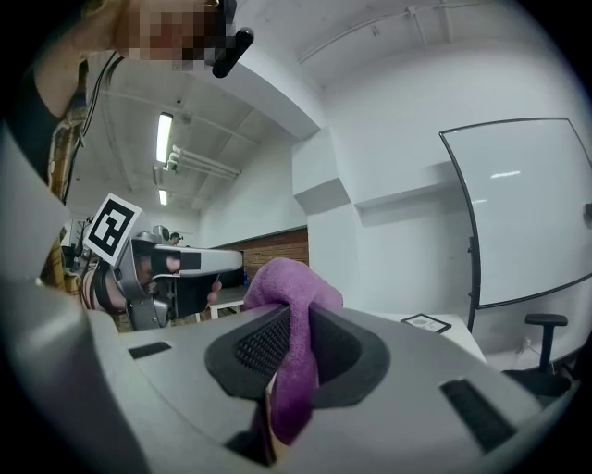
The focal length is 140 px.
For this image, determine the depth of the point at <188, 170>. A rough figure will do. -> ~109 in
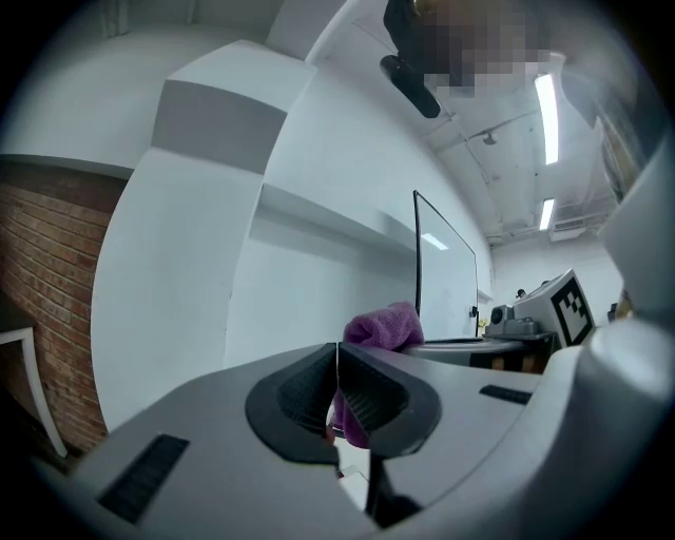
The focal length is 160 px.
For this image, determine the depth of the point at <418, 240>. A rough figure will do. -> ~26 in
